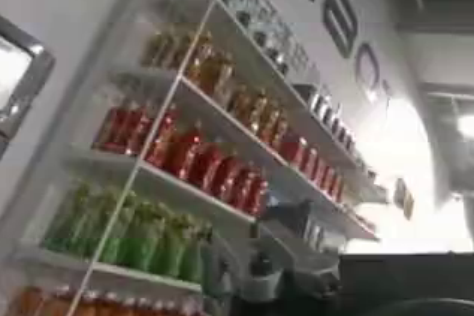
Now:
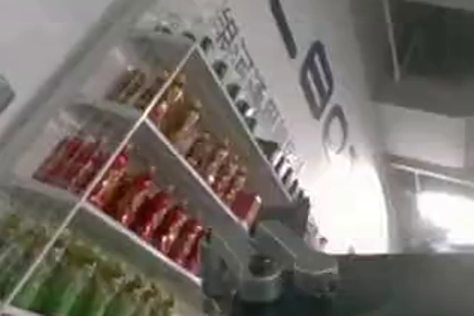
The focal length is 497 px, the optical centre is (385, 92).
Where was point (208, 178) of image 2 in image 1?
[252, 128]
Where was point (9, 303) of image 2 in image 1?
[97, 260]
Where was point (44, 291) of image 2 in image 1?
[124, 247]
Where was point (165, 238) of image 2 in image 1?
[223, 188]
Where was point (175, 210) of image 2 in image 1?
[227, 160]
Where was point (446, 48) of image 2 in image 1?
out of view
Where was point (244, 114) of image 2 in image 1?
[275, 61]
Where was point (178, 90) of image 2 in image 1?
[207, 46]
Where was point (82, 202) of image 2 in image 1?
[140, 164]
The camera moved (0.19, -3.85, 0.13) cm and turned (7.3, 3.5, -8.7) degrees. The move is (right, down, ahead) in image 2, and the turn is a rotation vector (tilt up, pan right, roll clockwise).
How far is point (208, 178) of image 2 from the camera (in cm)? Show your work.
Same point in image 1: (252, 128)
Lens distortion: small
Corrected for the turn = (252, 128) rotated by (-7.3, -3.5, 8.7) degrees = (208, 170)
Disparity in y = 170 - 178 = -8 px, too small to triangulate
Depth ≈ 210.6 cm
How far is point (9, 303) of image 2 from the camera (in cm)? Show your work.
Same point in image 1: (97, 260)
Lens distortion: too large to triangulate
Depth ≈ 133.0 cm
